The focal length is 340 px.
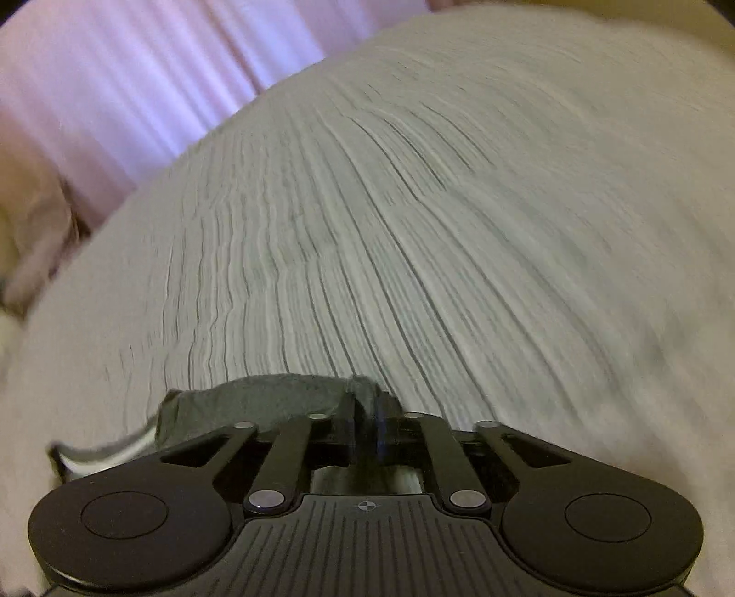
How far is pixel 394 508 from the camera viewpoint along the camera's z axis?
2.19 inches

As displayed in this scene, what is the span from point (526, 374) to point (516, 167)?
128 millimetres

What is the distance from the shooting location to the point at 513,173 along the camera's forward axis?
0.176 metres

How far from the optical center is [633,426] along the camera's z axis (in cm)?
8.8

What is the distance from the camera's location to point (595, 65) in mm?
216

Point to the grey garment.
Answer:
[257,399]

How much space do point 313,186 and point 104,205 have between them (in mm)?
1346

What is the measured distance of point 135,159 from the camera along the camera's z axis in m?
0.983

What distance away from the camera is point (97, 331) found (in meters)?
0.316

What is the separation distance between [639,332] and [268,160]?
359 mm

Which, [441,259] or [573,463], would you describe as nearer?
[573,463]

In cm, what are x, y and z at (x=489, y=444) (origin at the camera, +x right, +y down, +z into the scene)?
(2.9, 3.2, 7.6)

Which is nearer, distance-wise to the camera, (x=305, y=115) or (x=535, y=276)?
(x=535, y=276)

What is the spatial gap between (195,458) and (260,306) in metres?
0.138

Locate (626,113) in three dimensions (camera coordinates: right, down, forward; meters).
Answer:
(0.187, -0.149, 0.166)

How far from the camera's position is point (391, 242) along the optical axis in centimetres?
18.4

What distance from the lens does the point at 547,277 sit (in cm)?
13.4

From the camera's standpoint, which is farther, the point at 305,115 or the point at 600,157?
the point at 305,115
